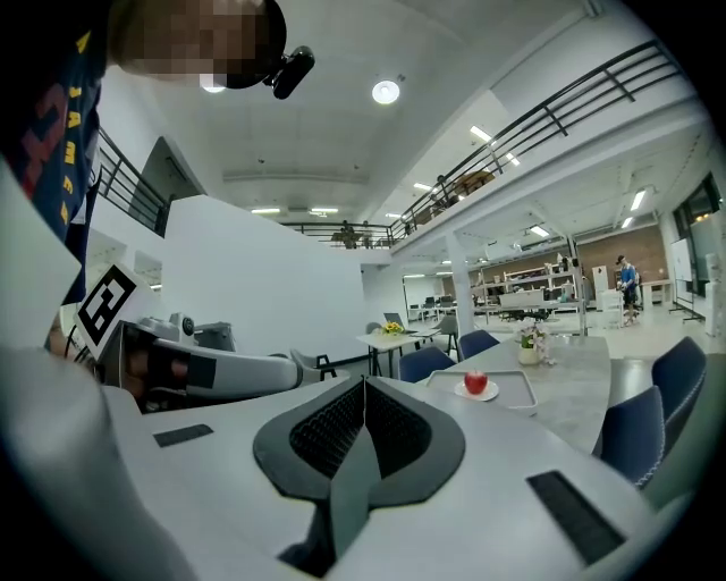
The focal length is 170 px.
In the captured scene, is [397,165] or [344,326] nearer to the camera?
[344,326]

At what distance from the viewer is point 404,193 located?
6.113 m

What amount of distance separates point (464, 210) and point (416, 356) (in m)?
3.227

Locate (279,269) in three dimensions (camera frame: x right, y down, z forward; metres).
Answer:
(-1.456, -0.439, 2.762)

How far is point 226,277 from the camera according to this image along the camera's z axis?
232.1cm

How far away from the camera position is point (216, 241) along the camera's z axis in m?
2.246

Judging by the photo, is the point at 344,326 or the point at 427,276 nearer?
the point at 344,326

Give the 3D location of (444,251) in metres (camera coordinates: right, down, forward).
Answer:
(2.797, -1.522, 5.553)

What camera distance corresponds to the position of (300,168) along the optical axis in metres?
4.824

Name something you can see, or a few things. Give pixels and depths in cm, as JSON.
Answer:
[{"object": "apple", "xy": [475, 382], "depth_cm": 46.3}]

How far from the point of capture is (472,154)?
7.989 ft

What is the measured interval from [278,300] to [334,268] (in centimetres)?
118.7

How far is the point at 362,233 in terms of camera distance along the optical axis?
210.20 inches

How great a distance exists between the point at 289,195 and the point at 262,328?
5641 mm

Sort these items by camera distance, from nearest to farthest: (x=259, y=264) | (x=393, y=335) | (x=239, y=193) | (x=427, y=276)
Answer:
(x=393, y=335)
(x=259, y=264)
(x=239, y=193)
(x=427, y=276)

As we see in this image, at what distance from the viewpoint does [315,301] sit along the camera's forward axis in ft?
9.933

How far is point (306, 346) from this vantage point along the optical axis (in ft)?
9.418

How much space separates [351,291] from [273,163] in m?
5.094
